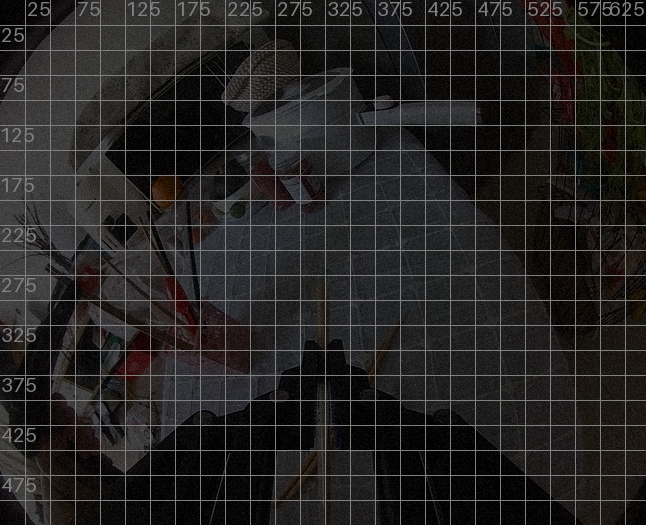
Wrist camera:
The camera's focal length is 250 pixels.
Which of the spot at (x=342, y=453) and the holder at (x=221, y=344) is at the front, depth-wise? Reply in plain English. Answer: The spot at (x=342, y=453) is closer.
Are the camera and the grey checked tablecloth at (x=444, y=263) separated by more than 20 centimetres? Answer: Yes
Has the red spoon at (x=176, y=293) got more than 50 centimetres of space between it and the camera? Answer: No
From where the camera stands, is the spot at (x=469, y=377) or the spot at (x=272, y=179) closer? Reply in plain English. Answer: The spot at (x=469, y=377) is nearer the lens.
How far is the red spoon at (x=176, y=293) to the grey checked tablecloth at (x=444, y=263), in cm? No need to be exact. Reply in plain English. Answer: Best guess: 30 centimetres.
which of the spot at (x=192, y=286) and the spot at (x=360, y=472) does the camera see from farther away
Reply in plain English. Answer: The spot at (x=192, y=286) is the more distant one.
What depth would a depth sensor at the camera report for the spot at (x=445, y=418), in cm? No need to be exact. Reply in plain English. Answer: Its depth is about 7 centimetres.
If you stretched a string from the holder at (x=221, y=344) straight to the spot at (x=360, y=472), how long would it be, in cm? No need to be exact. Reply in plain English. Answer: Around 22 centimetres, point to point.
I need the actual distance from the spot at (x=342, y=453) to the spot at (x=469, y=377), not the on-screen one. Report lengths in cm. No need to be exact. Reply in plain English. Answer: 14 centimetres
